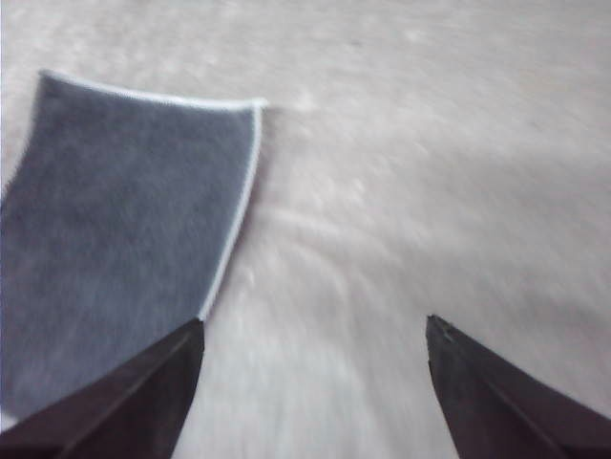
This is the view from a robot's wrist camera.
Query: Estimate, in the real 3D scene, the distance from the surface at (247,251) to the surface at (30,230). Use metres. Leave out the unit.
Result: 0.183
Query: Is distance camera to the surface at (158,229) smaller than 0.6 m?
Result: yep
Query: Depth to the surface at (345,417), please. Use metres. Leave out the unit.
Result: 0.223
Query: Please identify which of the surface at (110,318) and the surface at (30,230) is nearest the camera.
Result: surface at (110,318)
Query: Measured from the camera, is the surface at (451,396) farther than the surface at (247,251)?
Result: nope
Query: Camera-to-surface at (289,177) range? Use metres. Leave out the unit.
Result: 0.288
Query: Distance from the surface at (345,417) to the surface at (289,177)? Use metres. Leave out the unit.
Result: 0.150
